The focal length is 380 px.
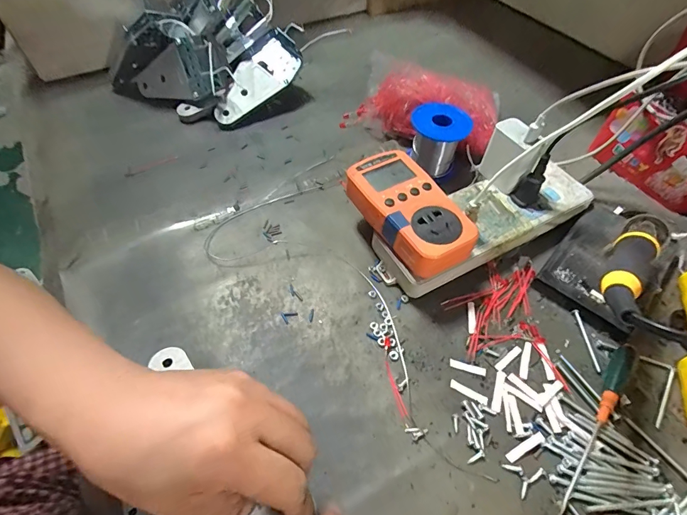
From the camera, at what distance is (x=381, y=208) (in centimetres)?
33.1

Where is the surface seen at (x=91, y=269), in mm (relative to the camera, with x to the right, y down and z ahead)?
(-234, 11, 354)

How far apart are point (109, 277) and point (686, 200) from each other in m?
0.598

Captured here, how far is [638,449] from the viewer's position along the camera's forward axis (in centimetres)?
28.0

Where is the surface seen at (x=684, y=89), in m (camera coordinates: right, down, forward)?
(0.320, -0.158, 0.357)

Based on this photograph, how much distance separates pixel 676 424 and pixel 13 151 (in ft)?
7.529

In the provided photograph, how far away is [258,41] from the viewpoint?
488mm

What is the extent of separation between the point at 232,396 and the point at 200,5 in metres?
0.511

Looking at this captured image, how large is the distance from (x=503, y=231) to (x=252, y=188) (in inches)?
10.74

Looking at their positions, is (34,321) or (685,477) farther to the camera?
(685,477)

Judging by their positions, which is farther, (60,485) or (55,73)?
(55,73)

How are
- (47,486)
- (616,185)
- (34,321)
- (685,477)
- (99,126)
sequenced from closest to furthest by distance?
(34,321) → (685,477) → (47,486) → (616,185) → (99,126)

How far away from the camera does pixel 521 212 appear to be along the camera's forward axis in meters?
0.376

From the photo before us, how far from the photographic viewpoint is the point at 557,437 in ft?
0.930

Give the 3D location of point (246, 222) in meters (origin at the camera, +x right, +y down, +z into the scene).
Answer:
(-0.103, -0.037, 0.403)

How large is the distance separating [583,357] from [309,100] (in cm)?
45.0

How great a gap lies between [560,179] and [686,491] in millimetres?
283

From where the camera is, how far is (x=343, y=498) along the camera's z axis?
0.262 metres

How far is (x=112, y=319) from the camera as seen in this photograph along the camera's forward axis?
0.340 meters

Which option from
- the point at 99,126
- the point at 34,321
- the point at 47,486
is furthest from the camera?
the point at 99,126

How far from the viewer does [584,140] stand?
46.4 centimetres

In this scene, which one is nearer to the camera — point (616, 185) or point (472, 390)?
point (472, 390)

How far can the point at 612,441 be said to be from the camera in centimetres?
28.1
